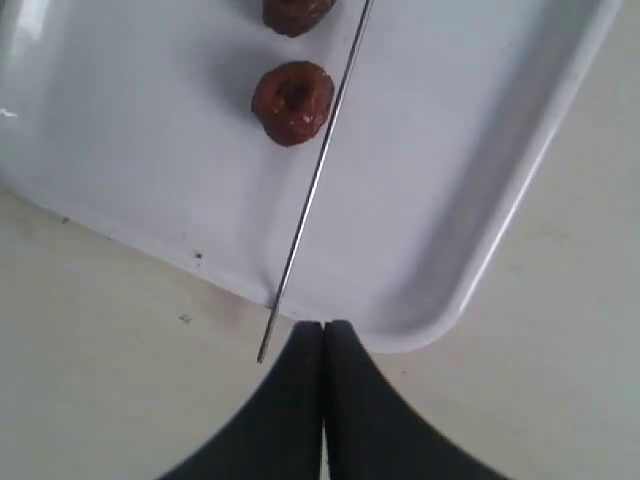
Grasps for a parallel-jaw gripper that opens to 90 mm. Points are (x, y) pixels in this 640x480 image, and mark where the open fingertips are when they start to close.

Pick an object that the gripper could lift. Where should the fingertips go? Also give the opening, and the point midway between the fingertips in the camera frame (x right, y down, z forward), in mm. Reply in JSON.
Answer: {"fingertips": [[274, 174], [324, 34]], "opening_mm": 52, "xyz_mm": [-7, -40, 175]}

